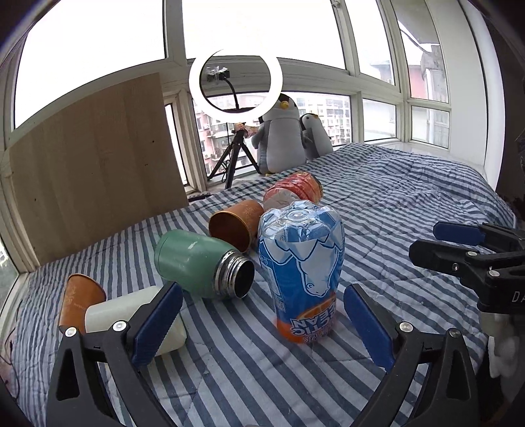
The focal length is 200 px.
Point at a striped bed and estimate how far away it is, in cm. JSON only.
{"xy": [410, 196], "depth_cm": 38.9}
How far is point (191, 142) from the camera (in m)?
0.546
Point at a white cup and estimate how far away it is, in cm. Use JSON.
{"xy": [114, 310], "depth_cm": 14.1}
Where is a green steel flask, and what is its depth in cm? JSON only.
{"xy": [196, 262], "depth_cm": 20.9}
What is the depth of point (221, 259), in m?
0.210
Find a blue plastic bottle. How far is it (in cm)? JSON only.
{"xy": [300, 272], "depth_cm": 12.3}
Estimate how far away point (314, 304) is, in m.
0.142
